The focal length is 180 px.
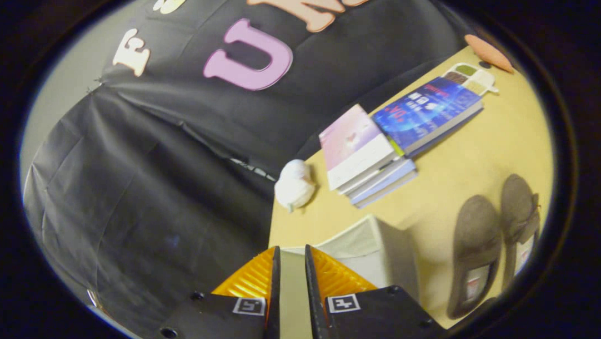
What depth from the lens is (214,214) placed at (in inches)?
25.45

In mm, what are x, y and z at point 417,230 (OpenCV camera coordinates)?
(219, 125, 269)

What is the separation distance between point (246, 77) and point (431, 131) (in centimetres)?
65.0

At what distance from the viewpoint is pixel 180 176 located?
0.63 m

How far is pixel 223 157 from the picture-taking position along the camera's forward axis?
2.702 ft

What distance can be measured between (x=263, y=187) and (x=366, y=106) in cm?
64.2

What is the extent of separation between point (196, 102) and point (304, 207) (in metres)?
0.69

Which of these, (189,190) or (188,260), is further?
(189,190)

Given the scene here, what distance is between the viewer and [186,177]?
646 mm

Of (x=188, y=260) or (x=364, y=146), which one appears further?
(x=188, y=260)

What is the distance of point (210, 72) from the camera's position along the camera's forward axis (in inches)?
22.56

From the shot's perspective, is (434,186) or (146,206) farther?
(146,206)

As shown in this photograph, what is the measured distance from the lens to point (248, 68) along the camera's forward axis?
1.892 feet

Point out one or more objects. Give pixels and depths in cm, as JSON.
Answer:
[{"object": "storage box", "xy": [370, 250], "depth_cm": 27.4}]

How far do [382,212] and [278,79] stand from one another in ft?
2.04

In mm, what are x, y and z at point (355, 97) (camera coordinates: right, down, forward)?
(220, -332, 654)

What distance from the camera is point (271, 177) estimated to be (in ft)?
3.17

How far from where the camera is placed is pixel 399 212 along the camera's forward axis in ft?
1.05
